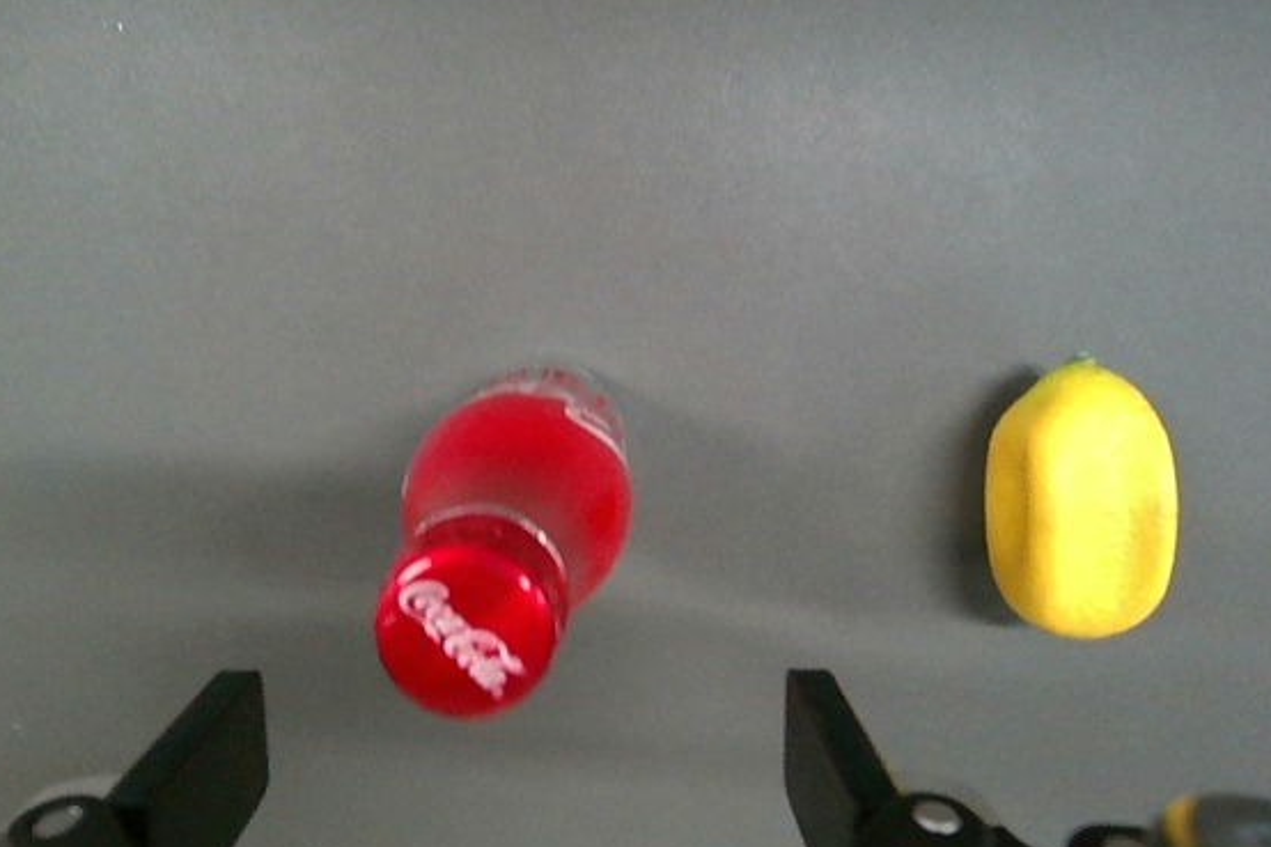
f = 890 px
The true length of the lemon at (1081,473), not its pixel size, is 0.084 metres.
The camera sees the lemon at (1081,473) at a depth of 0.255 metres.
